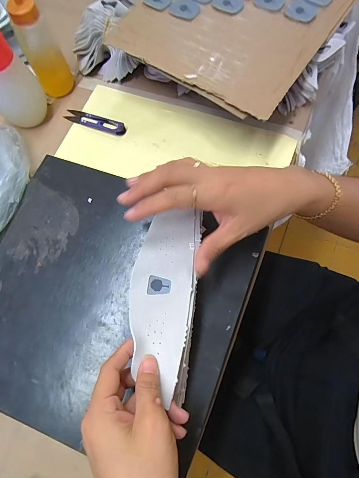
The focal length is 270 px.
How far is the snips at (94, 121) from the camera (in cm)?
40.4
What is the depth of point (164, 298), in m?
0.252
